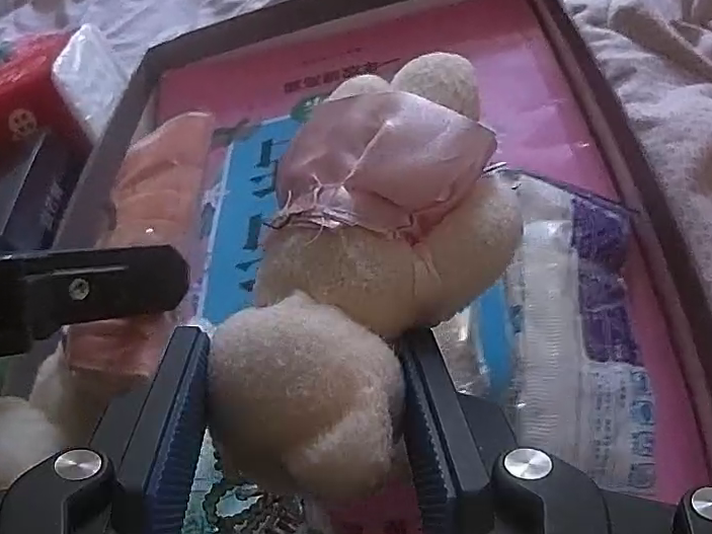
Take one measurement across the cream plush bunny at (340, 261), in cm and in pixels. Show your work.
Physical size ≈ 4.0 cm
Opposite edges: (272, 227), (449, 316)
Apparent size = √((449 − 272)² + (316 − 227)²) = 198 px
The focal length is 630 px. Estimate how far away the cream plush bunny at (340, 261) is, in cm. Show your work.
Depth = focal length × physical size ÷ apparent size = 630 × 4.0 ÷ 198 = 12.7 cm
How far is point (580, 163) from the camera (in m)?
0.220
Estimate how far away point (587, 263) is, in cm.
15.9
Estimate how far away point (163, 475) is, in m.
0.078
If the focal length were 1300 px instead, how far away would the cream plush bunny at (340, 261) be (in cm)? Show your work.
Depth = focal length × physical size ÷ apparent size = 1300 × 4.0 ÷ 198 = 26.3 cm
